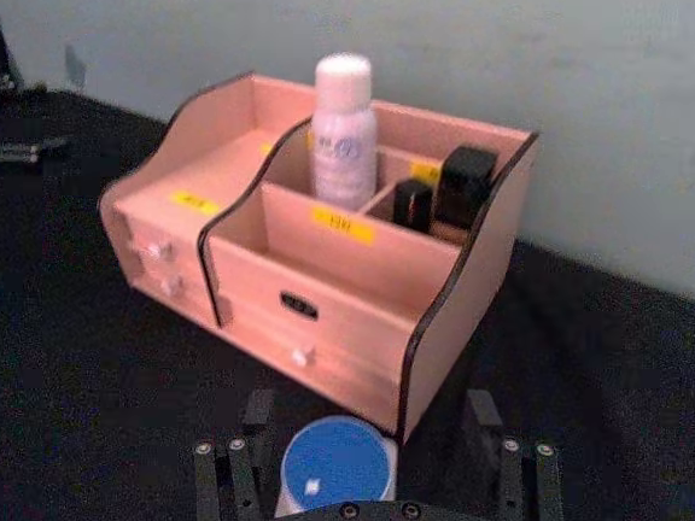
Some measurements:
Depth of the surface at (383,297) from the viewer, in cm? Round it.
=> 34 cm
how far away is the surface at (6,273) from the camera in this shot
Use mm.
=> 439 mm
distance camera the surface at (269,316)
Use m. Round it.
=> 0.33 m
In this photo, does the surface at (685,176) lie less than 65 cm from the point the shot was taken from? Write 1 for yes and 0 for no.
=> 1
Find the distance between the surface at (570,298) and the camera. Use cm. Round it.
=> 39 cm
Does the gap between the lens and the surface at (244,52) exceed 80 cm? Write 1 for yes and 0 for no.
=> 0
